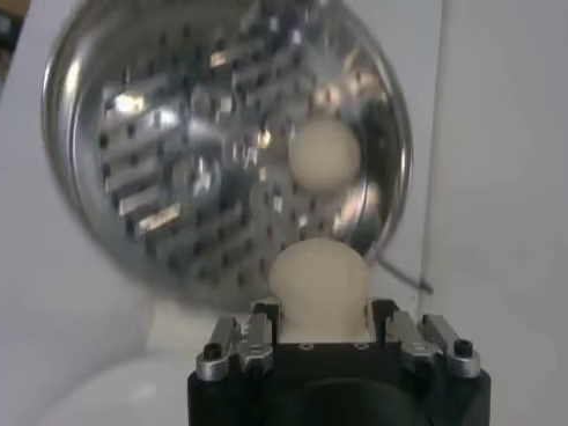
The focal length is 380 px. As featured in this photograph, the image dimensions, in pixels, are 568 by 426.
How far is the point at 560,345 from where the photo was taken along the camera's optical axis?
638mm

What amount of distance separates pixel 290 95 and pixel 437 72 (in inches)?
15.44

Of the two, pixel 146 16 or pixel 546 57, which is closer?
pixel 146 16

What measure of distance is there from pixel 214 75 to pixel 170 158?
0.093 m

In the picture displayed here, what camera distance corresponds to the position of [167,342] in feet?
1.506

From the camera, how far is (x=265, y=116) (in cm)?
38.5

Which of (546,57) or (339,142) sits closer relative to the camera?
(339,142)

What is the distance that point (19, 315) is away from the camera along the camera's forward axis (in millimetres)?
422

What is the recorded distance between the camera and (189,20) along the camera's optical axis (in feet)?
1.220

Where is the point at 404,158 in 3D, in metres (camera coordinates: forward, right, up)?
(0.357, 0.115, 0.052)

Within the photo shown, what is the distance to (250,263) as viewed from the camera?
0.366 m

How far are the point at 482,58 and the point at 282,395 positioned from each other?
0.755m

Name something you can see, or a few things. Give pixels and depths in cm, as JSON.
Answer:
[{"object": "held baozi", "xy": [318, 286], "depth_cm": 21.9}]

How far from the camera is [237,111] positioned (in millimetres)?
377

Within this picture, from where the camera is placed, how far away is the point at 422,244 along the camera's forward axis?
1.956 ft

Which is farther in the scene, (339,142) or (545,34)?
(545,34)

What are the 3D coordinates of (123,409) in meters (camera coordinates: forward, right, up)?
(0.431, -0.180, -0.219)

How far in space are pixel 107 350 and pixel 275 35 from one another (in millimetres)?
392
